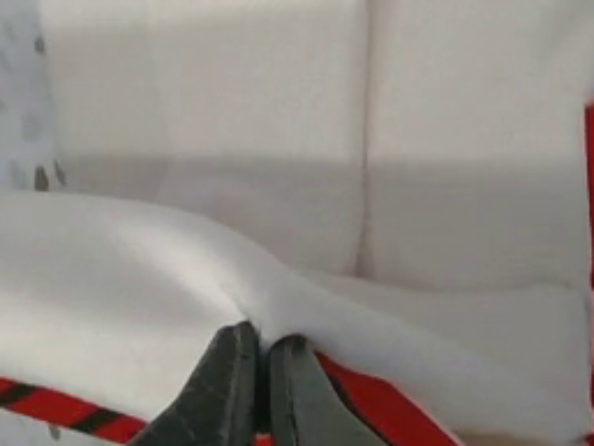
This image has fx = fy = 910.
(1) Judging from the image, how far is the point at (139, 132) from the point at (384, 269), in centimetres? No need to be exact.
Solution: 13 cm
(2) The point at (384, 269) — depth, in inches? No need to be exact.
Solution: 12 in
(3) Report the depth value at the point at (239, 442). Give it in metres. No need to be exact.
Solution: 0.10 m
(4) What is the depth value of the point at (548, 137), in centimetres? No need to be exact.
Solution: 26 cm
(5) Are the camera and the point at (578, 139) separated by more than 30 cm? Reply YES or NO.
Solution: NO
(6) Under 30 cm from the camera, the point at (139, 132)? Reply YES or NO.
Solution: NO
